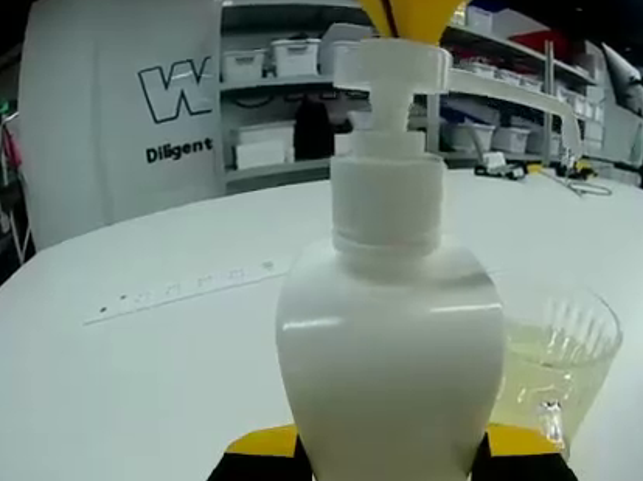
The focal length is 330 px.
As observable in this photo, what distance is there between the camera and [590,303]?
11.1 centimetres

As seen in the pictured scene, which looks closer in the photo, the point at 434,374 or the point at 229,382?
the point at 434,374

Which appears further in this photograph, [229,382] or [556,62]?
[556,62]

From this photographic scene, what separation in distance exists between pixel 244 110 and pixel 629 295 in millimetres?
2699

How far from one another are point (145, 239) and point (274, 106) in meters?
2.21

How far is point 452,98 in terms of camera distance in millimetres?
3001

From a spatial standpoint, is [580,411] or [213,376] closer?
[580,411]

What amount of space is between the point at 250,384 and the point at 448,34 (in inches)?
120.13

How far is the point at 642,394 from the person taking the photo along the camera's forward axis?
5.05 inches

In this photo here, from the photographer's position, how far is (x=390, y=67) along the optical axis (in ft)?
0.23

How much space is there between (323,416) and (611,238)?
0.62 metres

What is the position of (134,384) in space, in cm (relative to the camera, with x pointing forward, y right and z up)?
(22.2, -16.2, -10.8)

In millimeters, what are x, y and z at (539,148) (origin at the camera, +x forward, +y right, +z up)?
(3041, 2381, 1149)

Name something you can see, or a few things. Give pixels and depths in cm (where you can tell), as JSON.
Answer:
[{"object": "white bottle", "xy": [389, 377], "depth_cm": 6.8}, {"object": "cup", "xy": [556, 362]}]

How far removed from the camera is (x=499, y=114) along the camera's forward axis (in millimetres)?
3244

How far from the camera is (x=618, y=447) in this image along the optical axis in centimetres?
10.2

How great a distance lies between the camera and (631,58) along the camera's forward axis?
275.6cm

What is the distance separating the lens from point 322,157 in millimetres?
2451
